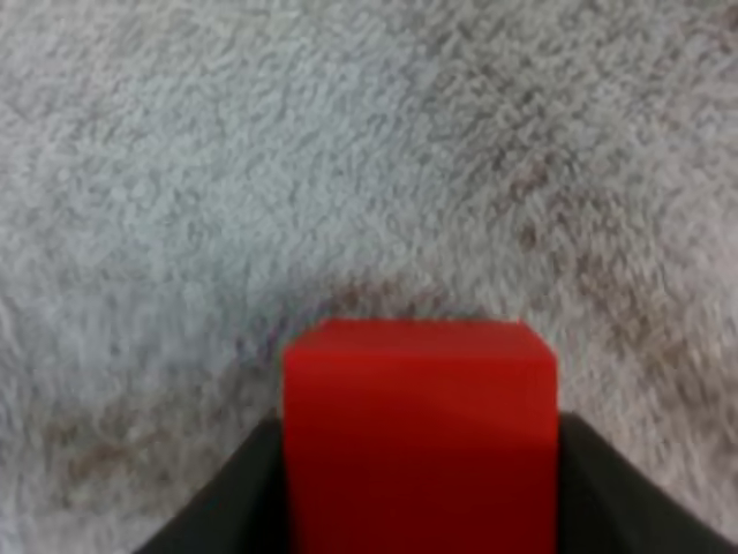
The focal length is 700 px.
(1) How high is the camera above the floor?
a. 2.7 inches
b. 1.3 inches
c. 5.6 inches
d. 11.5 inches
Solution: c.
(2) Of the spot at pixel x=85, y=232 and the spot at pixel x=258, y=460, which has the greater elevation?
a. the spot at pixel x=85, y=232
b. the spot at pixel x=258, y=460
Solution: b.
